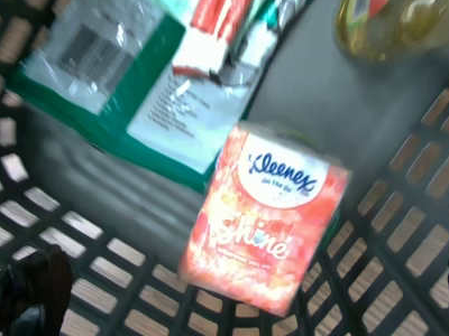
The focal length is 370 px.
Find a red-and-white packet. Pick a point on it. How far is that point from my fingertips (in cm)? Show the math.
Where the fingertips would meet: at (256, 263), depth: about 9.5 cm
Red-and-white packet: at (277, 186), depth: about 15.1 cm
Ahead = object depth - fingertip depth = 15.1 - 9.5 = 5.6 cm
Right of the fingertips: about 0.8 cm
Down from the fingertips: about -1.2 cm
Straight-line distance = sqrt(ahead^2 + right^2 + down^2) = sqrt(5.6^2 + 0.8^2 + (-1.2)^2) = 5.8 cm
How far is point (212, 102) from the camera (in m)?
0.24
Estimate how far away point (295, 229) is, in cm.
15.5
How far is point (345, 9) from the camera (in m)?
0.22
